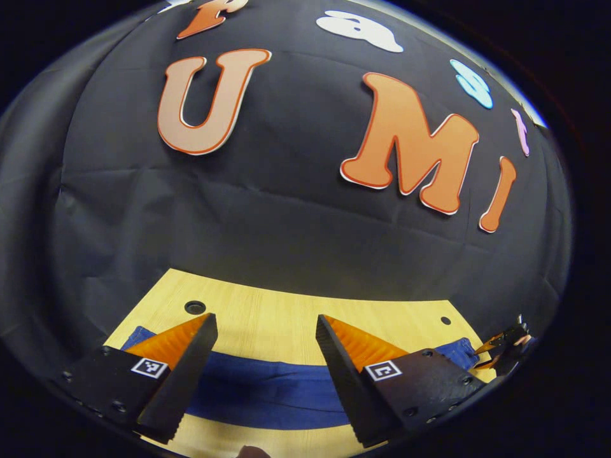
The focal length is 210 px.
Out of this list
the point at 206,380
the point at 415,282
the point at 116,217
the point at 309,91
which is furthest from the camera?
the point at 415,282

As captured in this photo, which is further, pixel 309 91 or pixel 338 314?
pixel 338 314

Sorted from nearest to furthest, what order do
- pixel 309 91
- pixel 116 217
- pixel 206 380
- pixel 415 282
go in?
1. pixel 206 380
2. pixel 309 91
3. pixel 116 217
4. pixel 415 282

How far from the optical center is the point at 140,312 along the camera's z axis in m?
0.349

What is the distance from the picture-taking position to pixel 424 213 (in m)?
0.507

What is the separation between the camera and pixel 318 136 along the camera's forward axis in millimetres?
408

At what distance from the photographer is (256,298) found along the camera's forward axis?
0.582 metres

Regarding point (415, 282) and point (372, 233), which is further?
point (415, 282)

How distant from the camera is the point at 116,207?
41.5cm

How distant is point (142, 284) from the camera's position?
0.529 m

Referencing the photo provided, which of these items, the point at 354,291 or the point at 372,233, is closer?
the point at 372,233

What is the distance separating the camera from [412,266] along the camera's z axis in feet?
2.016

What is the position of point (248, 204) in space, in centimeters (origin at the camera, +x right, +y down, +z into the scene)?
(-13.6, -6.8, 47.5)

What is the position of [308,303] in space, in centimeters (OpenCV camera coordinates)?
(1.6, 27.4, 62.9)

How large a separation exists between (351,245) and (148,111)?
686 mm

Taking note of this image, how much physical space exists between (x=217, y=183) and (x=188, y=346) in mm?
434

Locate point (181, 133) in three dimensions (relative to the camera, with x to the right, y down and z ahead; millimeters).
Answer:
(-280, -264, 366)

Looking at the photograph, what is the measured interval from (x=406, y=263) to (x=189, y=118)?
30.04 inches

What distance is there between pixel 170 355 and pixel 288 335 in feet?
1.512

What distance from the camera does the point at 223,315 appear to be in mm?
466

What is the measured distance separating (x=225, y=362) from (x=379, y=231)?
52.3 cm

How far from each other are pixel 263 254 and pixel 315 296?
0.265 m

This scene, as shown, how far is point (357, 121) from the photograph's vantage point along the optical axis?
395mm
